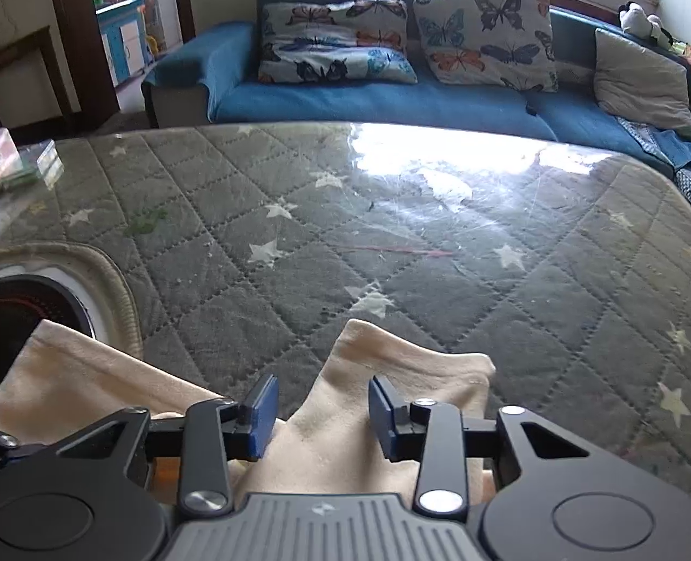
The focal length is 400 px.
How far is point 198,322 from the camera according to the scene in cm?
20.9

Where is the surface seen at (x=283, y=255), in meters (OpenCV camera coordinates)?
(-0.038, -0.016, 0.246)

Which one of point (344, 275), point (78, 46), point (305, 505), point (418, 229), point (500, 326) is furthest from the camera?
point (78, 46)

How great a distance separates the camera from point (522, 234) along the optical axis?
26.3 centimetres

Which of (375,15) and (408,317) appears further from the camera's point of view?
(375,15)

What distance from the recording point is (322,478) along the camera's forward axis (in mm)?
136

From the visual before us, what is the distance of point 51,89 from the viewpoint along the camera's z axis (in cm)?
172.3

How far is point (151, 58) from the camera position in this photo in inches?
116.37

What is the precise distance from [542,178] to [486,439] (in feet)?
0.974

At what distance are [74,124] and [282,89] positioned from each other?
166.9 cm

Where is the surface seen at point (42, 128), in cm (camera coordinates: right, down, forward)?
(-194.2, -101.1, 192.1)

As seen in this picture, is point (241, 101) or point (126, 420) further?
point (241, 101)

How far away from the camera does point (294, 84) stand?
1303 millimetres

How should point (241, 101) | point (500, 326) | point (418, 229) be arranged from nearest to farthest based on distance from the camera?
point (500, 326) → point (418, 229) → point (241, 101)

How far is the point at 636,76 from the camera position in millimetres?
1314

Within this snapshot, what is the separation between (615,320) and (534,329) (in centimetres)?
6.3

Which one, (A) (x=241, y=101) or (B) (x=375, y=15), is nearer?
(A) (x=241, y=101)

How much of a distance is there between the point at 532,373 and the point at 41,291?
1.042 ft

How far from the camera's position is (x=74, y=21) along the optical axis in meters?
1.535

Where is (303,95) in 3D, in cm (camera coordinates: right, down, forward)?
(-13.3, -61.4, 122.9)

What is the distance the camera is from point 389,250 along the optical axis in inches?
9.78

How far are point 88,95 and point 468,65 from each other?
6.936 ft

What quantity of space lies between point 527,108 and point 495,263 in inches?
52.64
